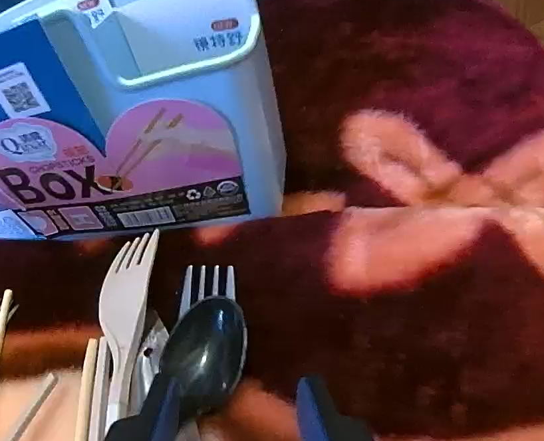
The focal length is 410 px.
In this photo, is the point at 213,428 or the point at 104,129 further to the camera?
the point at 104,129

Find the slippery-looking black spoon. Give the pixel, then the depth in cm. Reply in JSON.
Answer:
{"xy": [203, 352], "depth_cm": 12.9}

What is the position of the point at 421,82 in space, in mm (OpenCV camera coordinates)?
(93, -89, 234)

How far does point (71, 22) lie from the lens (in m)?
0.11

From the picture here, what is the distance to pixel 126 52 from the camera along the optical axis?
171 millimetres

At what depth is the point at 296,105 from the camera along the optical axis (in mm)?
237

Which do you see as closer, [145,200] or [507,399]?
[507,399]

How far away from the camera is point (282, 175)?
0.20m

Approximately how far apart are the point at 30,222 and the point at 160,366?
0.12 metres

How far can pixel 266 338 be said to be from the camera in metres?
0.14

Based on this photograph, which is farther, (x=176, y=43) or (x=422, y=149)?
(x=422, y=149)

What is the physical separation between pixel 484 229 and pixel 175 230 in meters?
0.14

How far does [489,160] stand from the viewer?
19.7cm

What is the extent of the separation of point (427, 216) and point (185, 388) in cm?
11.7

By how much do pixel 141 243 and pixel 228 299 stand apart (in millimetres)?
55

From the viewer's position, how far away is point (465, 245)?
0.491ft

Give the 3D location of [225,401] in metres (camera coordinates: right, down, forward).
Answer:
(-0.015, 0.060, 0.125)

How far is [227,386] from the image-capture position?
0.405 feet
